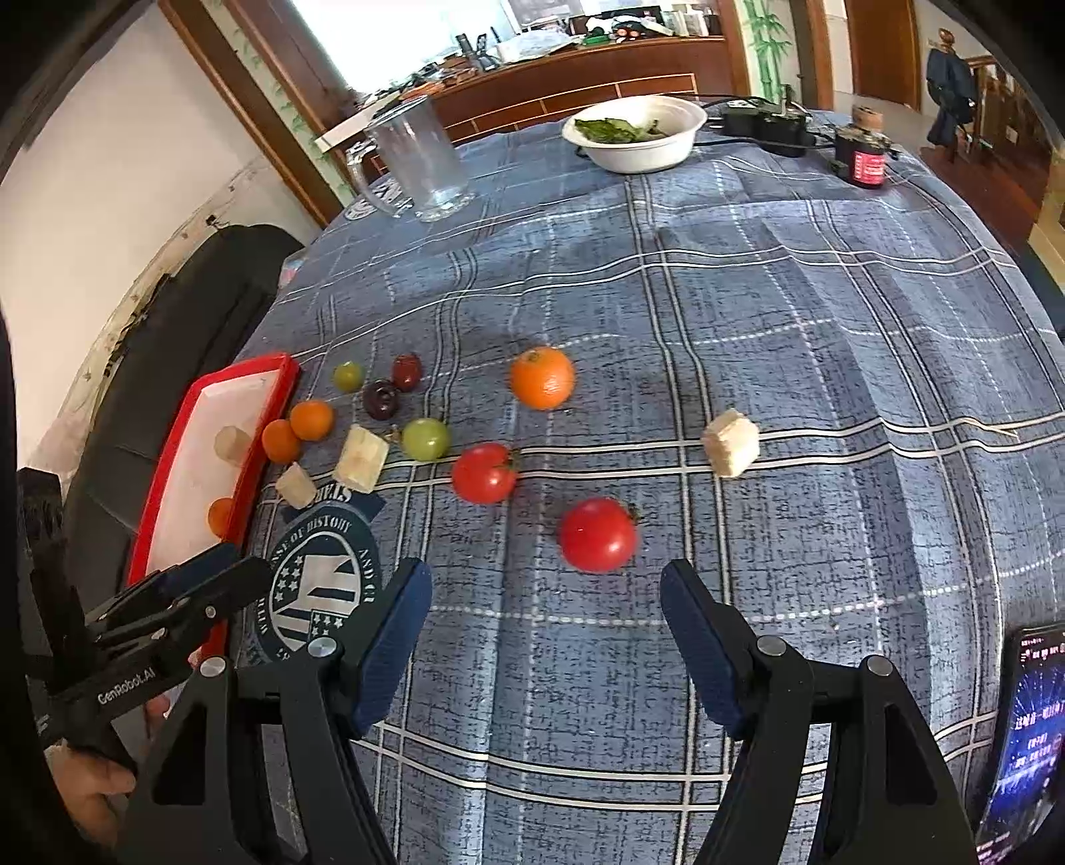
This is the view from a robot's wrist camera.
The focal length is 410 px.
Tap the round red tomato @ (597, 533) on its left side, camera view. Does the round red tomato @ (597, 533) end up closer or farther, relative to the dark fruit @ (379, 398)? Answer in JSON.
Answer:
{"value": "farther"}
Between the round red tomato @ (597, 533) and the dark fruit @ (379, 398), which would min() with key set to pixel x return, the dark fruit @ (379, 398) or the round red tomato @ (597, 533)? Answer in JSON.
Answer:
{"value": "the dark fruit"}
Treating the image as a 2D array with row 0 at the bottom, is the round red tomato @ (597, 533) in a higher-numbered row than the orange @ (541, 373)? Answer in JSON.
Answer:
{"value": "no"}
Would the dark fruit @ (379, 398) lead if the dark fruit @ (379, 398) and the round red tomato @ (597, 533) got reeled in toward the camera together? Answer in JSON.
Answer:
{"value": "no"}
